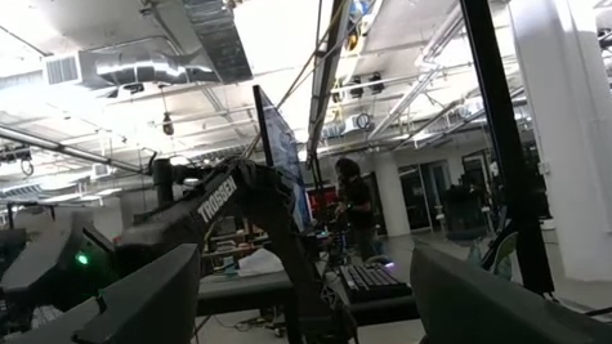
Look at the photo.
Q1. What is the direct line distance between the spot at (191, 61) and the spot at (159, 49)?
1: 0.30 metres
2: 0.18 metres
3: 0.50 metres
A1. 1: 0.30 metres

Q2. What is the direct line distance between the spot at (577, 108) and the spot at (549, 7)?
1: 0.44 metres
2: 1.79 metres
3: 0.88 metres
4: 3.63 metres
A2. 3: 0.88 metres

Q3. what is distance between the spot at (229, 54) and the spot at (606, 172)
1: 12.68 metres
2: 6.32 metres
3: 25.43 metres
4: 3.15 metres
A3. 4: 3.15 metres

